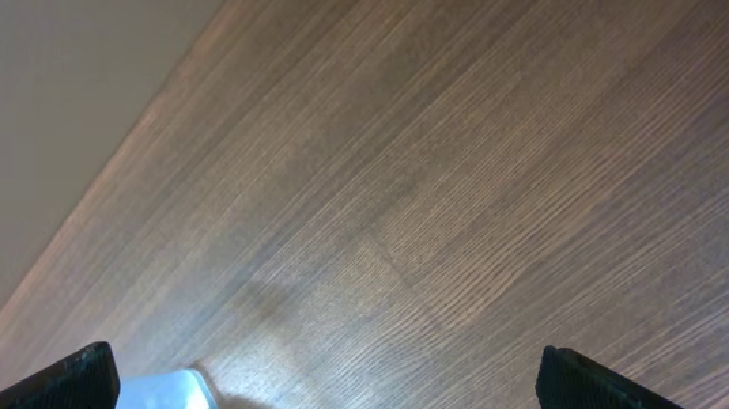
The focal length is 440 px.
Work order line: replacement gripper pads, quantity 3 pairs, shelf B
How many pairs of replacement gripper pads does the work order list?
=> It lists 3 pairs.
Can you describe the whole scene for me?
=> Most of the view is a brown surface with diagonal wood grain, and a plain greyish area fills the upper left corner. Two dark gripper tips poke in along the bottom edge, and a pale bluish object is partly visible beside the left one. Light reflects softly off the surface near the bottom.
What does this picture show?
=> A brown wood-grain surface seen from above, with black gripper fingers at the bottom corners and part of a pale, light-blue object at the lower left.
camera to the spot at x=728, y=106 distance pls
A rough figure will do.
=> 282 mm
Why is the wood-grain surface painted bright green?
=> It isn't green; the wood-grain surface is brown.
